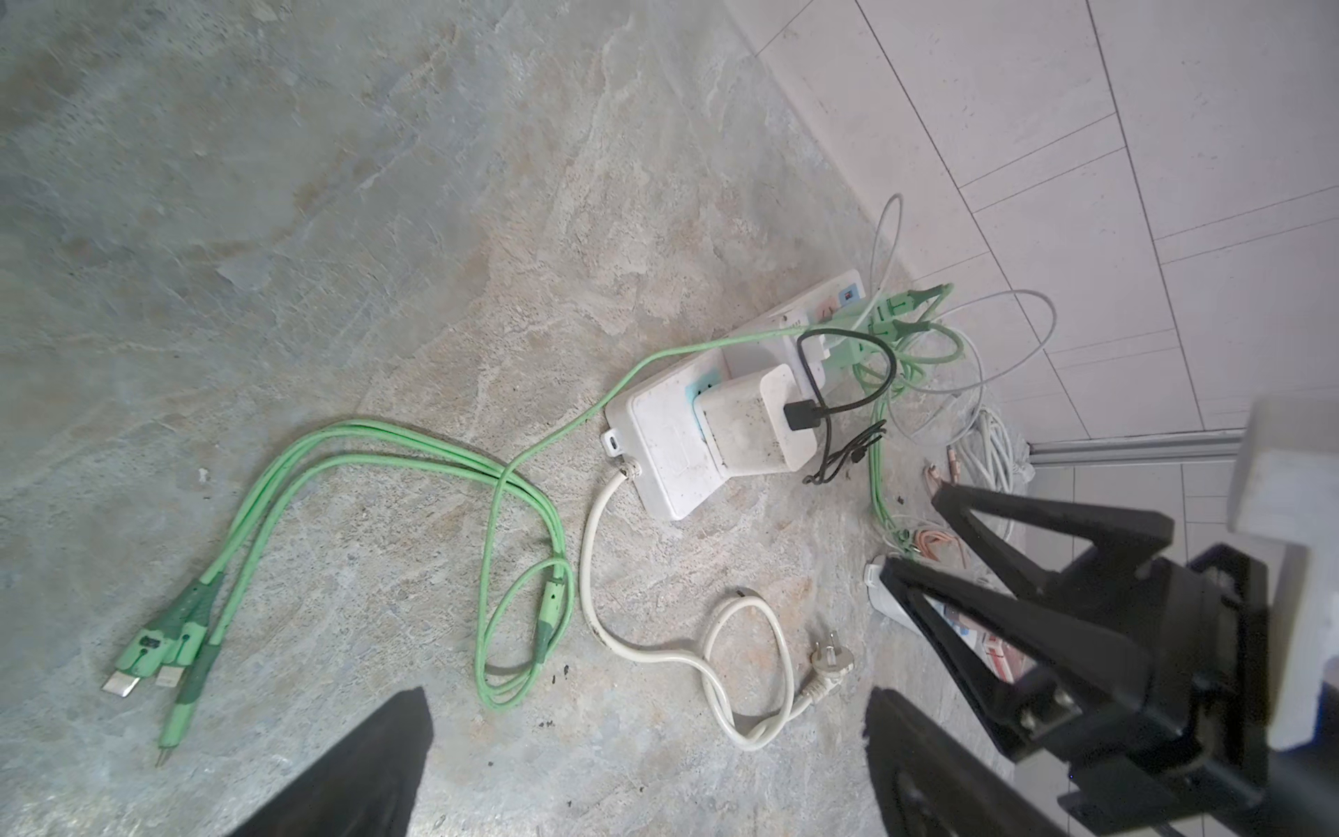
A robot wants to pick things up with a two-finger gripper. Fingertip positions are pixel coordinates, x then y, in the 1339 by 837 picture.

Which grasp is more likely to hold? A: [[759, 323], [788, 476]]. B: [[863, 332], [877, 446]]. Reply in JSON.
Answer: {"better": "A", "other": "off_balance"}

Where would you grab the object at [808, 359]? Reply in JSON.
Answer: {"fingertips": [[764, 322], [785, 478]]}

